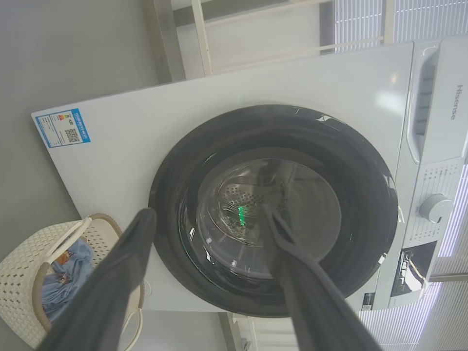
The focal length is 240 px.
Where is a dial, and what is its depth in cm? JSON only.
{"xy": [435, 206], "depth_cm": 44.3}
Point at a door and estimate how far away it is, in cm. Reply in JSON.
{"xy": [360, 195], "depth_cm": 42.9}
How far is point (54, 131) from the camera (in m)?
0.48
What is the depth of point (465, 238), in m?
1.51
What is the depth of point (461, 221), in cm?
147.2
